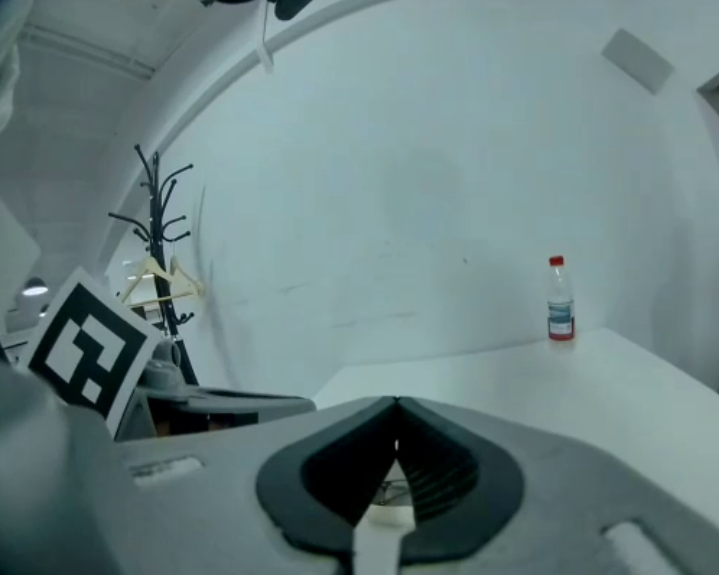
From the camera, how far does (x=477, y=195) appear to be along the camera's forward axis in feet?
1.61

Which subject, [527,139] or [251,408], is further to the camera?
[527,139]

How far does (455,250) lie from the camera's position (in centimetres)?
53.4

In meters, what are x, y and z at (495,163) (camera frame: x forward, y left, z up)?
(0.459, -0.352, 0.334)

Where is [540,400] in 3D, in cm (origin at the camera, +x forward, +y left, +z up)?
(27.6, -30.9, -20.6)

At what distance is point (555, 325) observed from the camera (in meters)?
0.37

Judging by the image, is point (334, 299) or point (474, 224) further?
point (334, 299)

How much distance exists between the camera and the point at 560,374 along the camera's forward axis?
0.31 meters

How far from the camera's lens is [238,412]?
0.425 ft

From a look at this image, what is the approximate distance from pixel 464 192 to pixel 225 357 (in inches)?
47.79

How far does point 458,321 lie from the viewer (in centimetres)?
55.1

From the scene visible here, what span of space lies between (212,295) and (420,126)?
1.10 m

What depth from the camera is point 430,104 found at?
1.647ft

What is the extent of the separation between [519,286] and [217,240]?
3.843 feet

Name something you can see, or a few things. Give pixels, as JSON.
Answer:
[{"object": "case", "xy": [386, 515]}]

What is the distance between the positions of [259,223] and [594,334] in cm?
114.4

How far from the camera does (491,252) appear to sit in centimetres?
49.5
